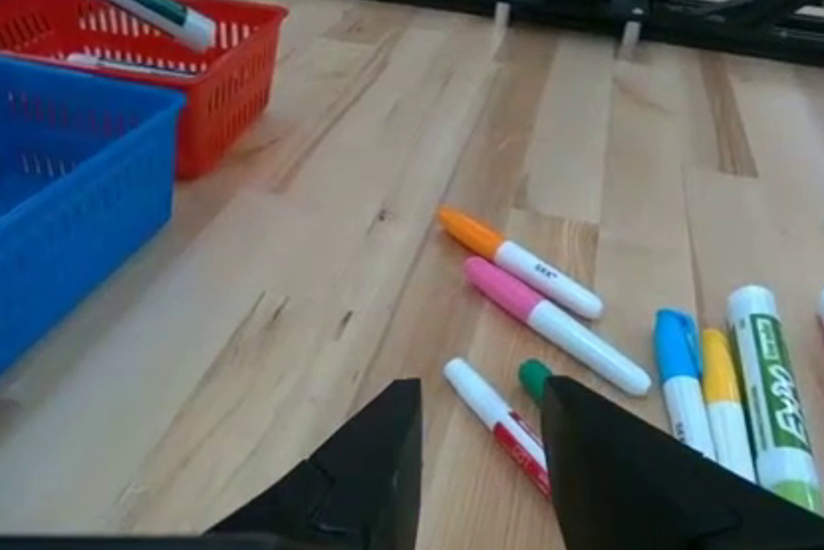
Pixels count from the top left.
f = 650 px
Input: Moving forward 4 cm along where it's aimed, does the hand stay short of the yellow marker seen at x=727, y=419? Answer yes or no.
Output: yes
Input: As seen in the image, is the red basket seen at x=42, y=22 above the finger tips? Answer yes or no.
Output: yes
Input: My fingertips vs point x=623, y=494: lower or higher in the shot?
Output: higher
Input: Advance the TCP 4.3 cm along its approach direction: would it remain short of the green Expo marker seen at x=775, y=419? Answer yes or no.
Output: yes
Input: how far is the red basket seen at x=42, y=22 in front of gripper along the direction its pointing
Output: 30.4 cm
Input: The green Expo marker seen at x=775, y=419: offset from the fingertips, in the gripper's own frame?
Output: right: 10.1 cm / down: 5.2 cm / forward: 8.3 cm
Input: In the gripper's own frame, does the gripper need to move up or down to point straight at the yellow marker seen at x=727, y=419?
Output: down
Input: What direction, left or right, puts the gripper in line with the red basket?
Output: left
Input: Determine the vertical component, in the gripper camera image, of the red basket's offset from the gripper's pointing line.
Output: up: 7.9 cm
